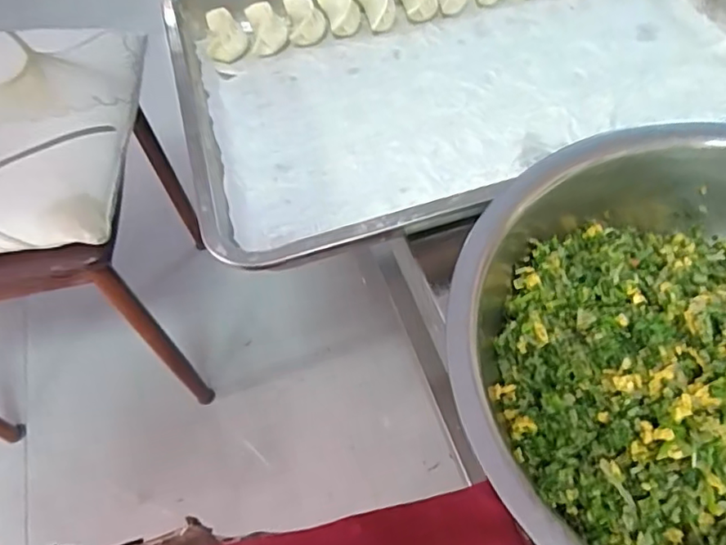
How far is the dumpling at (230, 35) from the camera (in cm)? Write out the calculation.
Edges: (224, 7), (224, 63)
Physical size ≈ 4.9 cm
Size in pixels = 63 − 7 = 56 px
Focal length ≈ 580 px
Distance from the camera = focal length × physical size / size in pixels = 580 × 4.9 / 56 = 50.8 cm
